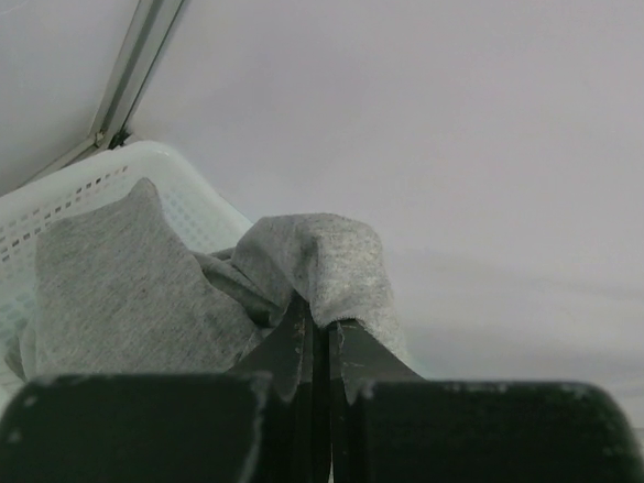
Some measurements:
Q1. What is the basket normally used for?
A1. Holding or carrying laundry

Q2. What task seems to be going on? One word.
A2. Laundry

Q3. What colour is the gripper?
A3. The gripper is black.

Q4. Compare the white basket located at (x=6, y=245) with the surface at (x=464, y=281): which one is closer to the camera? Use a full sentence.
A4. Between the white basket located at (x=6, y=245) and the surface at (x=464, y=281), the one more in the foreground is the white basket located at (x=6, y=245).

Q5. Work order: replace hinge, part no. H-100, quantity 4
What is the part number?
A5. The part number is H-100.

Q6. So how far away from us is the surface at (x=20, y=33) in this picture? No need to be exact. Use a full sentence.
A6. The camera is separated from the surface at (x=20, y=33) by 32 cm.

